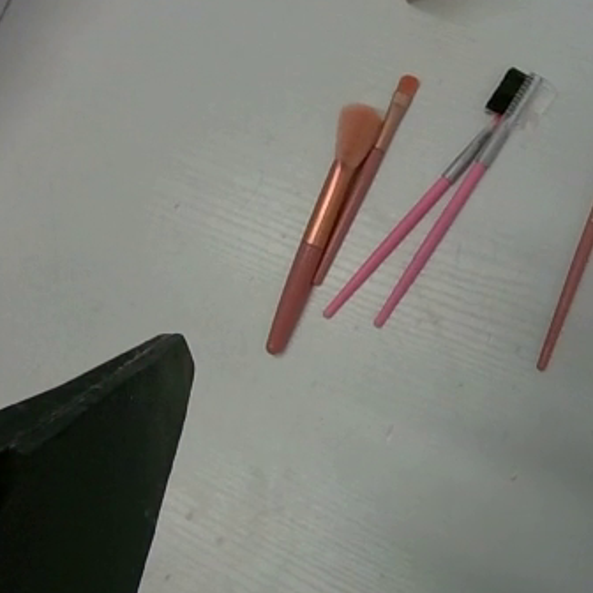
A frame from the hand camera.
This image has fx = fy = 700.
the rose-gold brush near (329, 210) left-right relation to gripper = Left.
the thin stick near (585, 256) left/right of gripper = Right.
